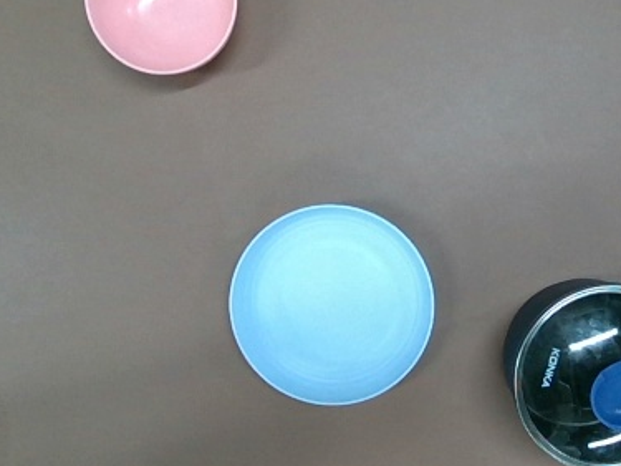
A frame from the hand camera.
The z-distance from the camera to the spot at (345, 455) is 65.0 centimeters.
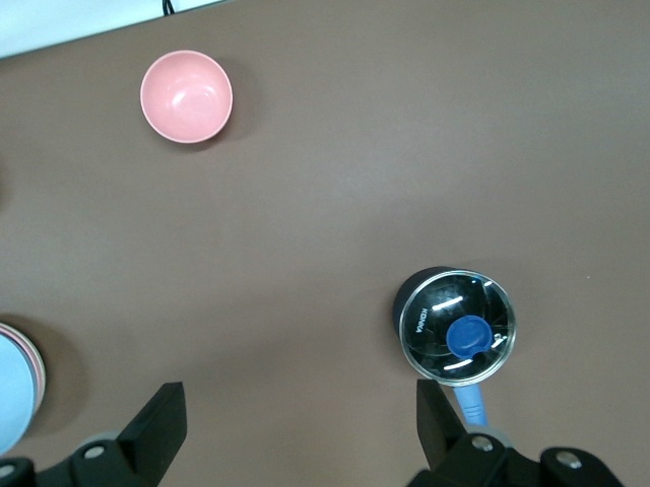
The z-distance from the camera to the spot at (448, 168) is 63.9 centimeters.
